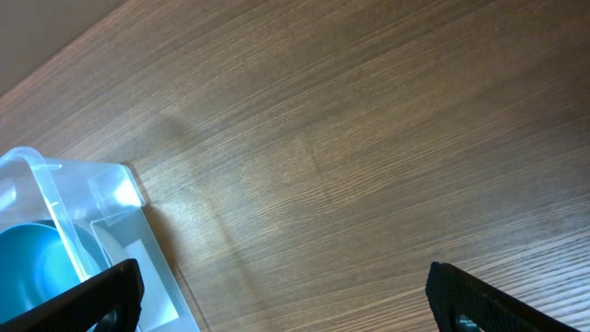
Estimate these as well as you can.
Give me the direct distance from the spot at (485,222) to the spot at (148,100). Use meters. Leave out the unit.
0.450
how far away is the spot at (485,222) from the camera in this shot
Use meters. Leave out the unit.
0.322
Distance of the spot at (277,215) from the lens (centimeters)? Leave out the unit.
37.9
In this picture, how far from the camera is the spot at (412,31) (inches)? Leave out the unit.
13.1
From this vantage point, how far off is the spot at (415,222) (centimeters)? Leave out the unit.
33.9
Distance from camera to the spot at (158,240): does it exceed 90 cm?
No.
